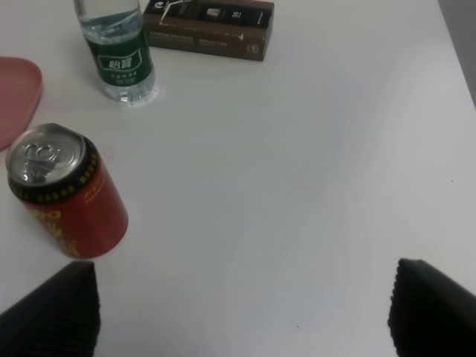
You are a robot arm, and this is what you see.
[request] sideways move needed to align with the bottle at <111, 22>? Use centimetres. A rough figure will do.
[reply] 12 to the left
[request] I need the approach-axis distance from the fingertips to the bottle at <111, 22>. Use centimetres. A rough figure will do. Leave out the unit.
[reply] 35
